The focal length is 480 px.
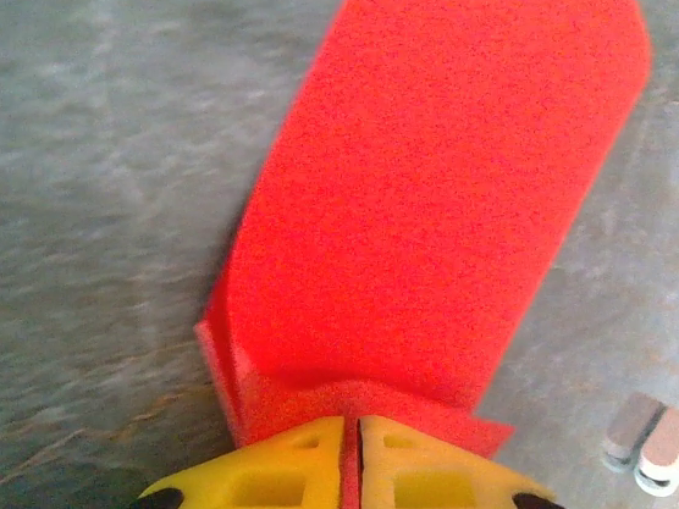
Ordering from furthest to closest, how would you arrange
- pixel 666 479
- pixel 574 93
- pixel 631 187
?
pixel 666 479
pixel 631 187
pixel 574 93

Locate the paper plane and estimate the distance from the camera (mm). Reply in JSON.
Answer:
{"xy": [452, 192], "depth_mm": 95}

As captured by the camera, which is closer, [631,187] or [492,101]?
[492,101]

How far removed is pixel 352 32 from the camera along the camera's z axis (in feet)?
0.237

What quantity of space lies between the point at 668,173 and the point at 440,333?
0.490 feet

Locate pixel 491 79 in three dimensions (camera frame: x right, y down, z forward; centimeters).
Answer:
(2.9, -3.4, 9.3)

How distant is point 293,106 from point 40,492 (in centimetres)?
6.3

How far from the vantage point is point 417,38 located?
3.10 inches

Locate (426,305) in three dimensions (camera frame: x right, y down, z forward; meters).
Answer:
(0.018, 0.011, 0.100)

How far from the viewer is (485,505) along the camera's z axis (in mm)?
59

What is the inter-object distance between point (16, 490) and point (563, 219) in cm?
13.3

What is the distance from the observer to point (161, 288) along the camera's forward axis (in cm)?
6.6

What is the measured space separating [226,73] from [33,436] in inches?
2.05

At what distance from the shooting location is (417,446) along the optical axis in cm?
7.6

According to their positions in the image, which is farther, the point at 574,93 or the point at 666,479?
the point at 666,479

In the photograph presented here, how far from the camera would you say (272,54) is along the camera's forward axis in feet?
0.215

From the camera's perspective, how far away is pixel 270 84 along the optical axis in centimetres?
6.7

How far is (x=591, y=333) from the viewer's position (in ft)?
0.628
